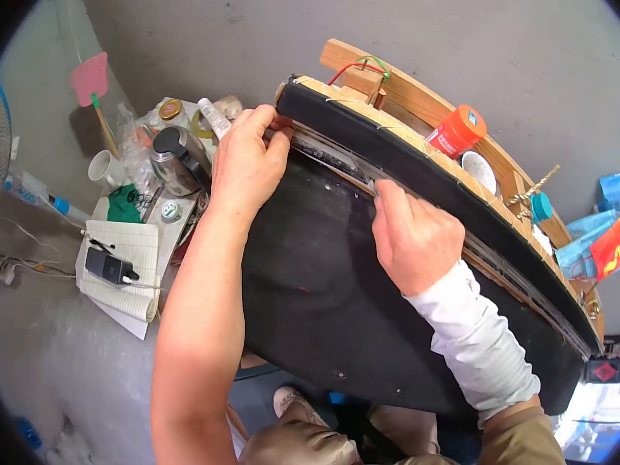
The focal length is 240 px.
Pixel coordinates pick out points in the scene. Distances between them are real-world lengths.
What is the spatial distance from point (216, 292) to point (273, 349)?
91mm

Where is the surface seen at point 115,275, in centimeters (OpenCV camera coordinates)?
(-40.8, 9.1, 36.6)

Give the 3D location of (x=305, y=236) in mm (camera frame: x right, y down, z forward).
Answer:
(-5, 4, 250)

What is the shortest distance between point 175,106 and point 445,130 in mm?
492

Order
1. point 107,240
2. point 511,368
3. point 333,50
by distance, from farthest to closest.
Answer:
1. point 107,240
2. point 333,50
3. point 511,368

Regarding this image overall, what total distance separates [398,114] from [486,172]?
6.57 inches

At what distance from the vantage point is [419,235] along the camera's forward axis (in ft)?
0.586

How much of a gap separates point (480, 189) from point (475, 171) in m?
0.126

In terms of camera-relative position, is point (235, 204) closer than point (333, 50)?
Yes

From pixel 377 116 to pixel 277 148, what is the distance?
0.103 m

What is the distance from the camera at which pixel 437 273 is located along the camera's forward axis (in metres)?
0.189

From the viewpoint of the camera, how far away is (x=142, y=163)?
0.437 meters

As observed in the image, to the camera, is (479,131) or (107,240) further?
(107,240)

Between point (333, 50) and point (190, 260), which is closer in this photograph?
point (190, 260)

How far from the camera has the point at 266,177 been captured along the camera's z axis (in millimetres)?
212

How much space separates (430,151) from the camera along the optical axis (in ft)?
0.654

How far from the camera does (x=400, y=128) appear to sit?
201 mm

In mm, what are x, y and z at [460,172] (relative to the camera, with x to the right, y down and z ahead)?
(150, -60, 199)

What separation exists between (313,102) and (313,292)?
185 millimetres

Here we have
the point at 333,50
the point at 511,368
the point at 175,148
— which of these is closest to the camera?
the point at 511,368

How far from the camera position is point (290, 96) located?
204 mm

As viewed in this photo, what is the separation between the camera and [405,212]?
0.188 metres

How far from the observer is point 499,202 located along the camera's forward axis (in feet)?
0.659
